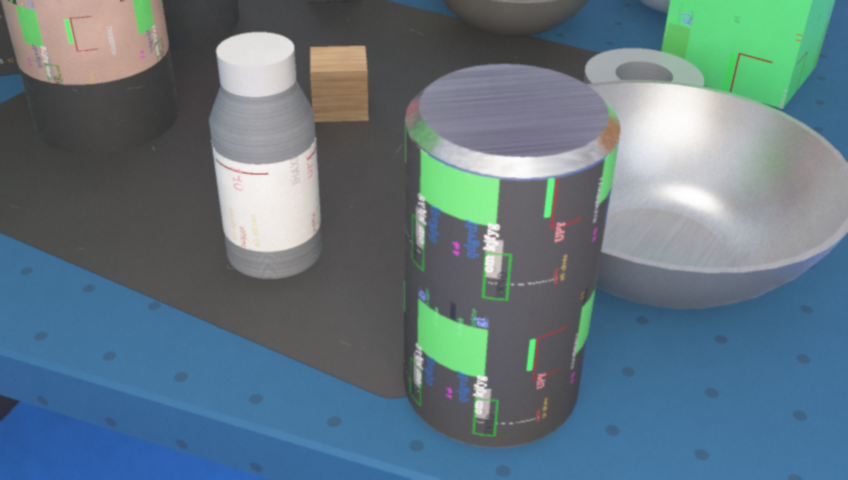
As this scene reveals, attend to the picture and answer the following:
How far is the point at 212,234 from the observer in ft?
1.451

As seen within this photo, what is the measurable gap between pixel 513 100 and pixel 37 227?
25.7cm

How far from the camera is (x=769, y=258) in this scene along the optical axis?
416 millimetres

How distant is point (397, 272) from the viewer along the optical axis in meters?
0.422

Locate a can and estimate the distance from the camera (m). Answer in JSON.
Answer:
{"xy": [502, 248], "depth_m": 0.285}

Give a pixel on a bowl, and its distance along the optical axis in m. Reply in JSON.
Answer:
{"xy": [714, 196], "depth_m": 0.456}

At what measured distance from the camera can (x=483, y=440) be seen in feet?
1.102

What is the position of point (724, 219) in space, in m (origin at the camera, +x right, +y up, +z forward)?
(0.140, 0.010, 0.449)

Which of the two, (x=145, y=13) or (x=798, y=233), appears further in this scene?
(x=145, y=13)

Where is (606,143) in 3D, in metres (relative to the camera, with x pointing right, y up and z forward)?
(0.054, 0.028, 0.282)

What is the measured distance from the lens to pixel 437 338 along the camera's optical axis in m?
0.317

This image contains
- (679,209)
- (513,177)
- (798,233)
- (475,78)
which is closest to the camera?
(513,177)

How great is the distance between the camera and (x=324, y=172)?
19.11 inches

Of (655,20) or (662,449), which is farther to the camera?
(655,20)

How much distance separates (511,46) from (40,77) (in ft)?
0.920

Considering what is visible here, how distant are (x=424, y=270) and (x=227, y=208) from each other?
0.129 m

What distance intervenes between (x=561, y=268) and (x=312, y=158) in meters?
0.143

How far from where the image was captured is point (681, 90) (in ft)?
1.517

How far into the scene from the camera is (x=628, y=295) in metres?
0.378
